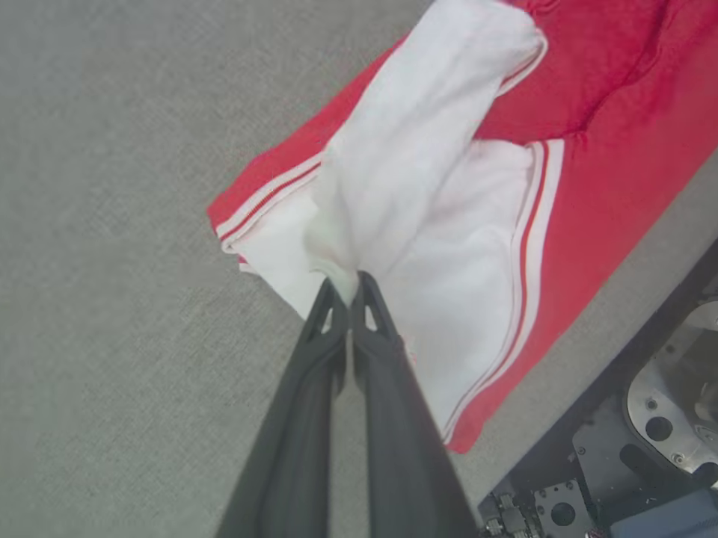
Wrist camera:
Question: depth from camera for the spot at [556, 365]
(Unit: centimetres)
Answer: 21.1 centimetres.

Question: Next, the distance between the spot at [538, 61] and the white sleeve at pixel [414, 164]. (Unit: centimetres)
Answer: About 10.2 centimetres apart.

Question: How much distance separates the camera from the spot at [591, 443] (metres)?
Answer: Depth: 0.432 metres.

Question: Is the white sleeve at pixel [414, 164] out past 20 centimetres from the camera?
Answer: No.

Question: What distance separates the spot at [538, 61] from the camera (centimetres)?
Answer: Its depth is about 19.5 centimetres.

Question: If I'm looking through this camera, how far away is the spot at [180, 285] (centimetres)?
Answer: It's 22.1 centimetres away.

